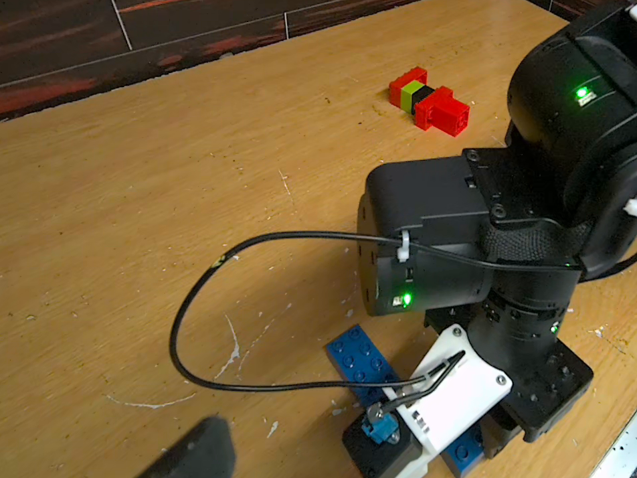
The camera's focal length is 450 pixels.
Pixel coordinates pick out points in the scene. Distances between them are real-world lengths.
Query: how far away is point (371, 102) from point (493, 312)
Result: 44cm
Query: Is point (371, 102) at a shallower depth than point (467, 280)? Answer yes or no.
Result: no
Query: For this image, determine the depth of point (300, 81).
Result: 67cm
